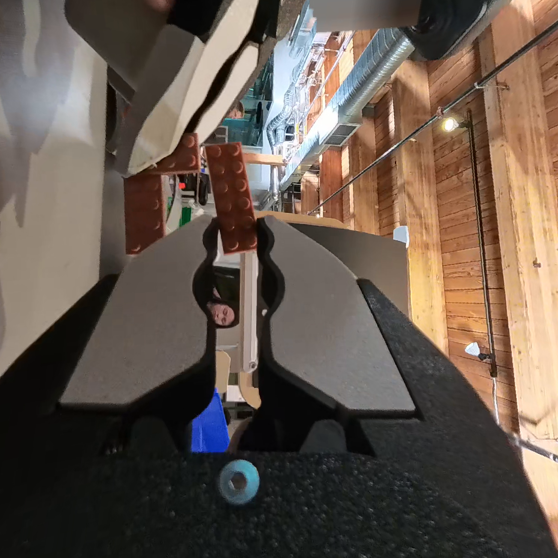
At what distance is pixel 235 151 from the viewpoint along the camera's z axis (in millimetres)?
137

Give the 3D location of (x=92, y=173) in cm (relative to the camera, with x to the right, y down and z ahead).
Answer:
(-11.7, -6.7, 19.6)

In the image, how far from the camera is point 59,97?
0.142m

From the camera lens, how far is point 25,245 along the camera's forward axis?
12.4 cm

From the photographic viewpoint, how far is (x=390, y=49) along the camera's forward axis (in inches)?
127.28

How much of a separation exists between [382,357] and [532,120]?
3.429 meters

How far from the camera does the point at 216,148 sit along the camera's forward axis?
0.136m

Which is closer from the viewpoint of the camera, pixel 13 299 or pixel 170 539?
pixel 170 539

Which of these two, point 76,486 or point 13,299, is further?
point 13,299

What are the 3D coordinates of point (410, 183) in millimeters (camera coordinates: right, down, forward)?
(1394, -1077, 3875)

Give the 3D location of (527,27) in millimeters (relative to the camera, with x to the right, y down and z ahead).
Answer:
(1910, -1981, 2726)

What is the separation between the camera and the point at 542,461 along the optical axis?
257.6cm

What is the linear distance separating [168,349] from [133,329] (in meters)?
0.010

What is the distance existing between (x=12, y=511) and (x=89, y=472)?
0.012 metres

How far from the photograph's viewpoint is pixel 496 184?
8.973 feet

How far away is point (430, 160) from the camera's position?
3953mm

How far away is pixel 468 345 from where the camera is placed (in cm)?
335.1

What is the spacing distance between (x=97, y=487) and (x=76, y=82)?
0.192 meters

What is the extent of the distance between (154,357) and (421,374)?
0.055 meters

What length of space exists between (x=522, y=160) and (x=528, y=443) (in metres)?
1.873
